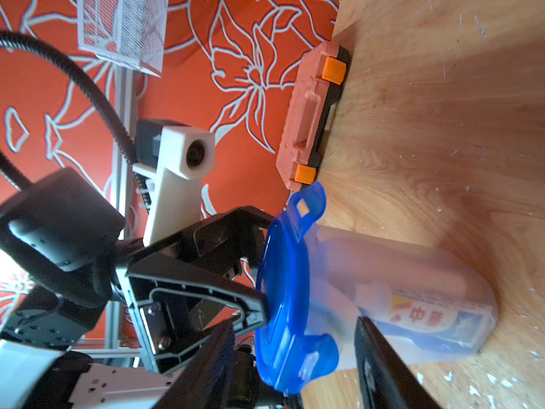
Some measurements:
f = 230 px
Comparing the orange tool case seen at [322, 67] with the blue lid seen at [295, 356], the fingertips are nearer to the blue lid.
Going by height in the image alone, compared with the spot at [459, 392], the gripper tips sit higher.
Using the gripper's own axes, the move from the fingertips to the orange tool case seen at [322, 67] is 4.5 cm to the right, 10.3 cm up and 41.6 cm forward.
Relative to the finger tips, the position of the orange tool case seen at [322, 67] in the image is higher.
